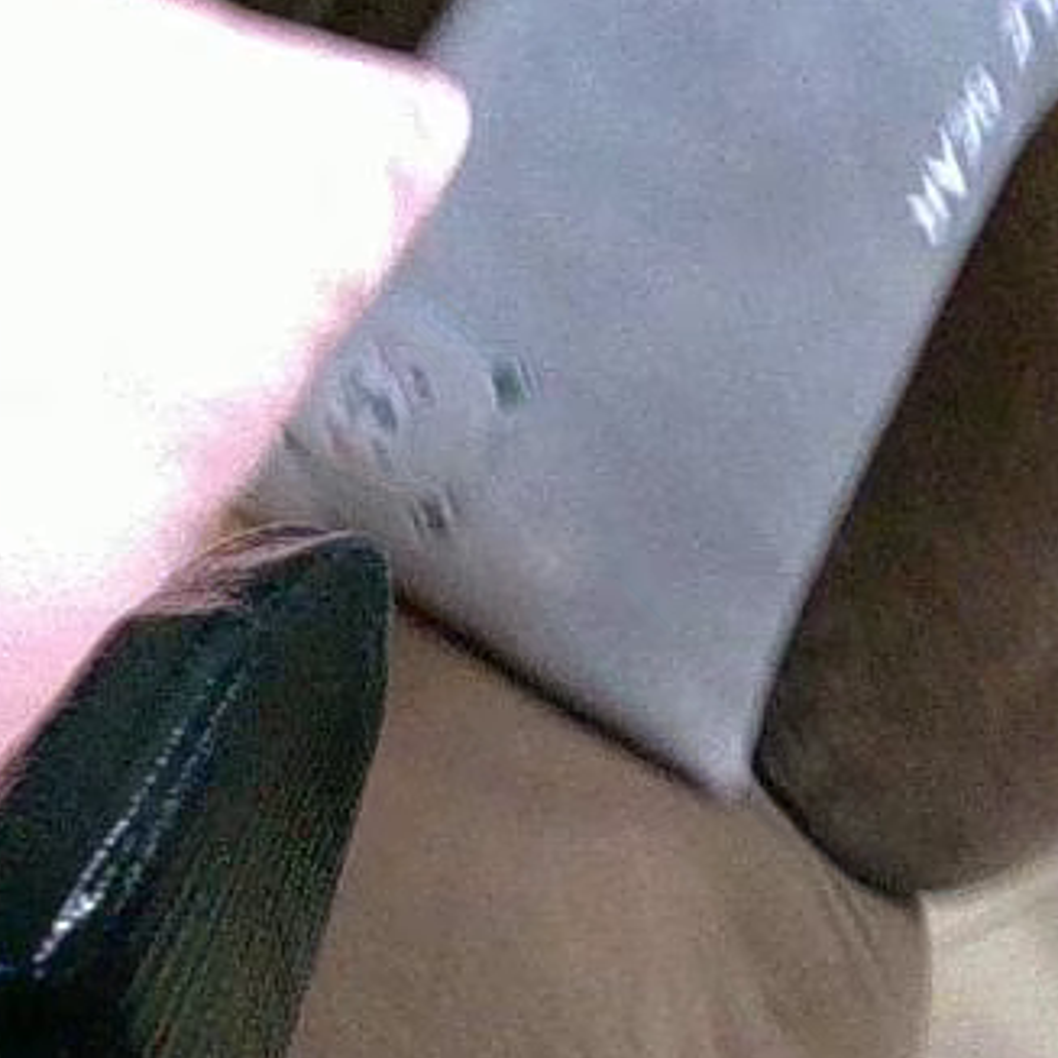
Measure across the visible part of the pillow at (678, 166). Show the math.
Real span: about 22.3 cm
Endpoints: (434, 32), (936, 308)
Span in the image = sqrt((936 - 434)^2 + (308 - 32)^2) = 573 px
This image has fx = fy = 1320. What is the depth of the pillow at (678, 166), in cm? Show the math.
Distance from the camera = focal length * real span / span in the image = 1320 * 22.3 / 573 = 51.4 cm
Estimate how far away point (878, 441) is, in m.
0.564
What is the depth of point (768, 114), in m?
0.474
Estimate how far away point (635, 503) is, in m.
0.481
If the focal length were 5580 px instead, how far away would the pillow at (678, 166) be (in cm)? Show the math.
Distance from the camera = focal length * real span / span in the image = 5580 * 22.3 / 573 = 217.2 cm
